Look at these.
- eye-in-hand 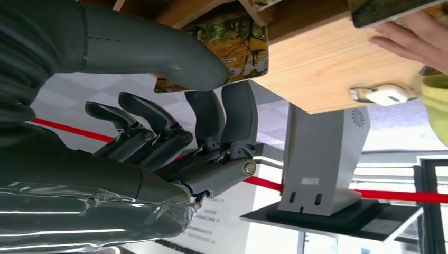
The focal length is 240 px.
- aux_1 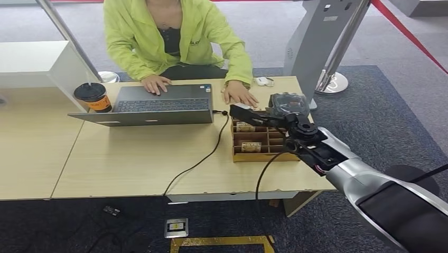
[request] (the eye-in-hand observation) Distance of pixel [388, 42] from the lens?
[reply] Roughly 30.7 cm.
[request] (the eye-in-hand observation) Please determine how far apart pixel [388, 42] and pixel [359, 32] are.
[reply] approx 4.0 cm
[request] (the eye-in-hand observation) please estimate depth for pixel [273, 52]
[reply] Roughly 35.3 cm.
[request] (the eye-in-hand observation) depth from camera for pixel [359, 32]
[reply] Around 30.9 cm.
